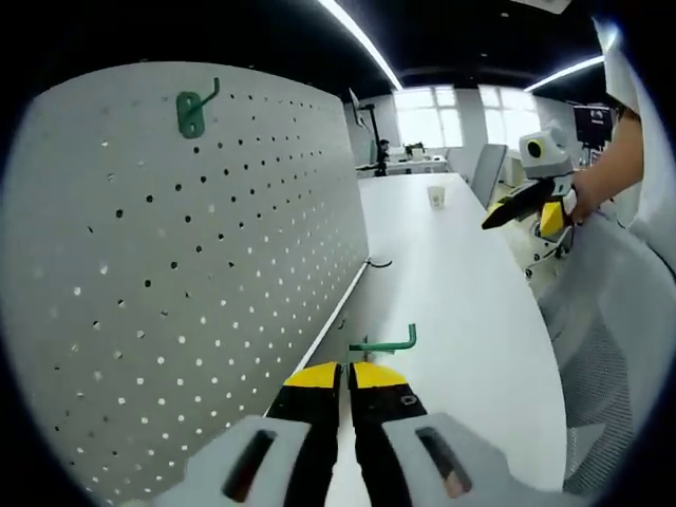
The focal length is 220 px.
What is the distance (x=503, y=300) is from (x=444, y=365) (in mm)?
173

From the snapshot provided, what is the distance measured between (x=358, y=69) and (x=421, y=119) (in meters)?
2.179

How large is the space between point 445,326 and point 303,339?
205 mm

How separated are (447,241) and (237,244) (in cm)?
51.2

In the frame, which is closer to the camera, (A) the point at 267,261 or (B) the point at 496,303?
(A) the point at 267,261

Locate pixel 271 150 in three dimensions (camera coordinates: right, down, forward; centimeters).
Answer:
(-7.7, -12.0, 21.8)

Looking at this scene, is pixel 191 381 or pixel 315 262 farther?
pixel 315 262

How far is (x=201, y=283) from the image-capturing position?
0.152 meters

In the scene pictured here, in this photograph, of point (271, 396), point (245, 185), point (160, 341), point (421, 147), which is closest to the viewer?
point (160, 341)

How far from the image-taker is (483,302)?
316 mm

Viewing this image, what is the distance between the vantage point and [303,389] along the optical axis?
0.078 metres

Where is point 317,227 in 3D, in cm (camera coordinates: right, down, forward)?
(-3.5, -4.4, 31.7)

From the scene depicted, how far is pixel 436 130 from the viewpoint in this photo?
4.563 metres

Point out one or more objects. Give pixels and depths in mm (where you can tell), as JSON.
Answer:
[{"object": "white table", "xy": [465, 306], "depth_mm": 320}, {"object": "grey chair", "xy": [607, 349]}, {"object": "grey pegboard", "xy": [191, 274], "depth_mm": 144}, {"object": "paper cup", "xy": [435, 195], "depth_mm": 773}]

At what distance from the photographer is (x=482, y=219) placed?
2.080ft

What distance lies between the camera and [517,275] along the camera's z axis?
1.144ft

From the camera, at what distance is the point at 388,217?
79.8 centimetres

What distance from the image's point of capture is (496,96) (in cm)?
341.2
